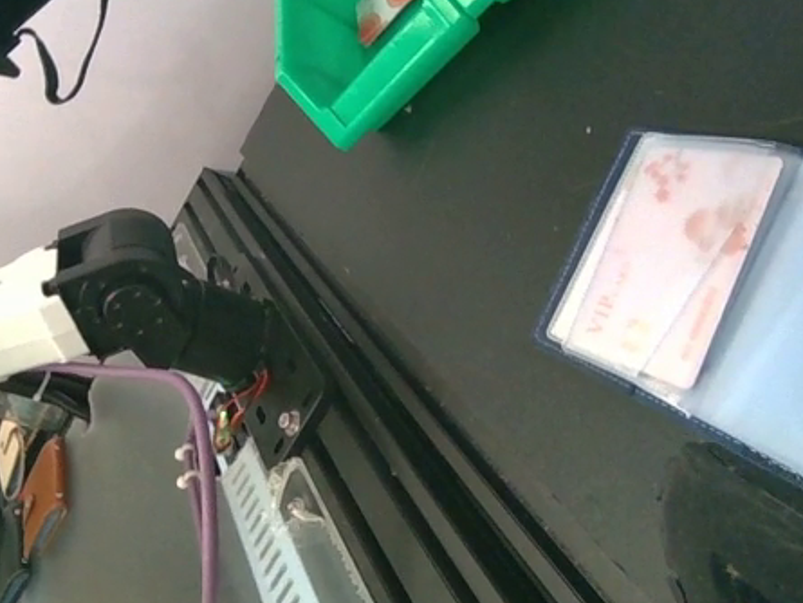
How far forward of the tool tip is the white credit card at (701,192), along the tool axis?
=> About 0.175 m.
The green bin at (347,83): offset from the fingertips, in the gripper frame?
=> 0.016 m to the right / 0.051 m down / 0.427 m forward.
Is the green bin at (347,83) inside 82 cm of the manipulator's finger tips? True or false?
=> True.
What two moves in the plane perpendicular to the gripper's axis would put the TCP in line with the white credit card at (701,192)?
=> 0.141 m to the right / 0.029 m down.
